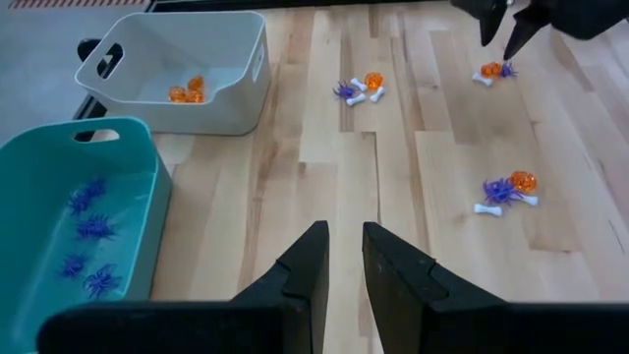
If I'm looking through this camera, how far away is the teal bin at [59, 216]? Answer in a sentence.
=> Along the camera's viewing axis, the teal bin at [59, 216] is 33 centimeters out.
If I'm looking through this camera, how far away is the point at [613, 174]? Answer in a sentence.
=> Along the camera's viewing axis, the point at [613, 174] is 32 centimeters out.
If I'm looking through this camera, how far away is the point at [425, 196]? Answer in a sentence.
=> Along the camera's viewing axis, the point at [425, 196] is 32 centimeters out.
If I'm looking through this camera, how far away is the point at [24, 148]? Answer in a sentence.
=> Along the camera's viewing axis, the point at [24, 148] is 30 centimeters out.
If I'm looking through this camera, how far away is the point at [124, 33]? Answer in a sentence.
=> Along the camera's viewing axis, the point at [124, 33] is 40 centimeters out.
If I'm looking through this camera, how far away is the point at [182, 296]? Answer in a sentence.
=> Along the camera's viewing axis, the point at [182, 296] is 29 centimeters out.
